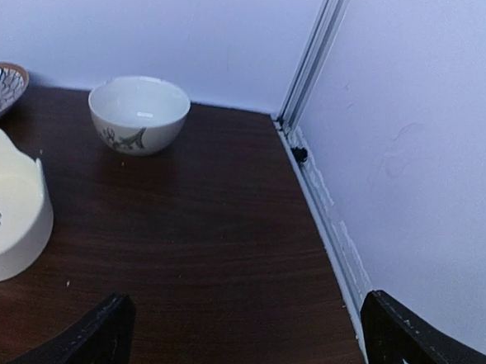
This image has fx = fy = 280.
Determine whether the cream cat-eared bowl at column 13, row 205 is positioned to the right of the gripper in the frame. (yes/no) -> No
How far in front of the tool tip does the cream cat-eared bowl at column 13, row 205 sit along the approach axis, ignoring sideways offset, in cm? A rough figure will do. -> Approximately 10 cm
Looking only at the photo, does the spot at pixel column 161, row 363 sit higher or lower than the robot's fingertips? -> Lower
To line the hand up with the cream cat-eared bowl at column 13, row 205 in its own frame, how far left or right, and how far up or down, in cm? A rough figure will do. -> Left: 22 cm / down: 3 cm
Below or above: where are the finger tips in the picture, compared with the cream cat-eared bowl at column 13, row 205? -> Below
